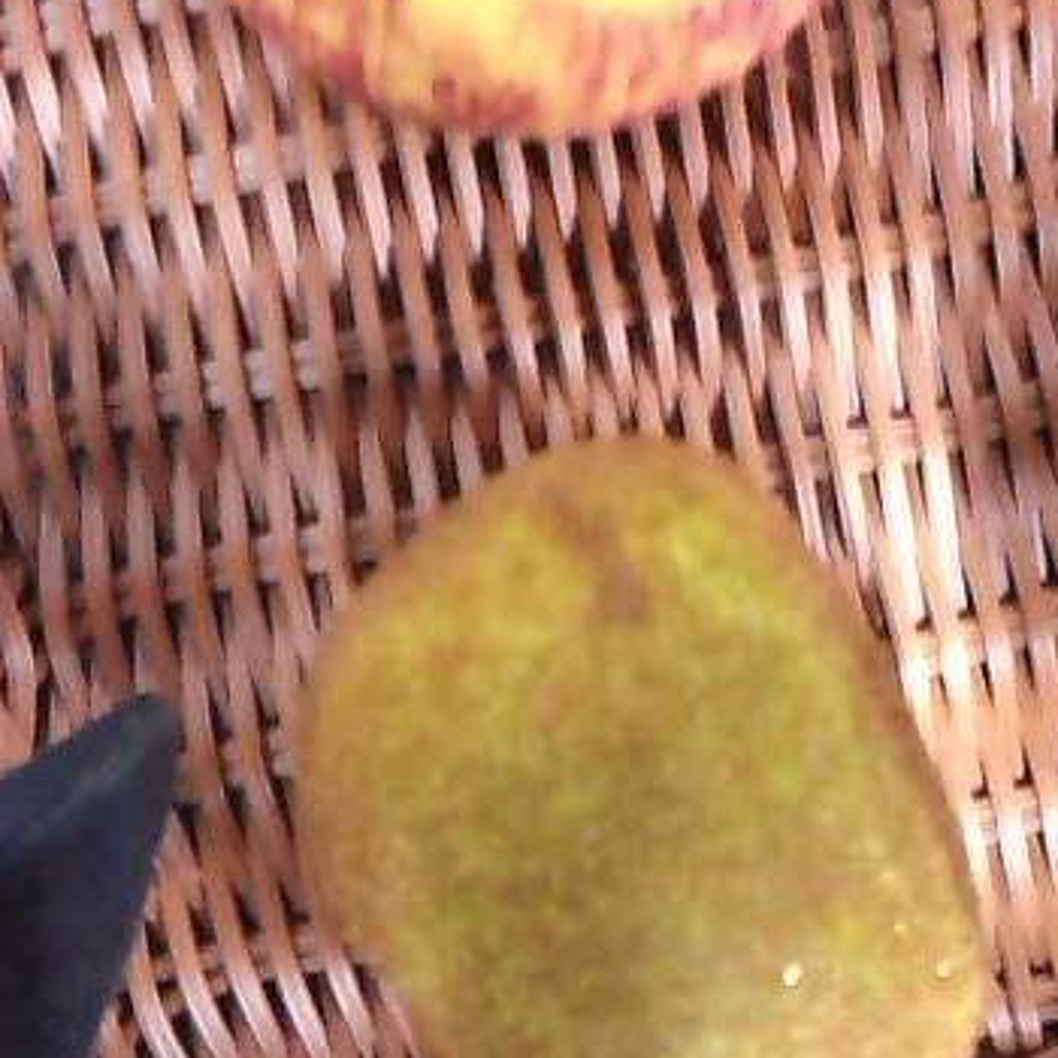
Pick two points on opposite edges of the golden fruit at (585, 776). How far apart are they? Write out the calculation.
True span ≈ 5.6 cm
Edge pixels: (297, 776), (938, 776)
Span in the image = 938 − 297 = 641 px
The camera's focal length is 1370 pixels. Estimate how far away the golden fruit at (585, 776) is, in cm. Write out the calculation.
Depth = focal length × true span / span in the image = 1370 × 5.6 / 641 = 12.0 cm
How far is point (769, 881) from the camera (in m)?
0.110
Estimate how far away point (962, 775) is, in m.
0.160
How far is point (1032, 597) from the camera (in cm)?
16.0
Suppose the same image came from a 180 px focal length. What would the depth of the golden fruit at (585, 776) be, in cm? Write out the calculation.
Depth = focal length × true span / span in the image = 180 × 5.6 / 641 = 1.6 cm
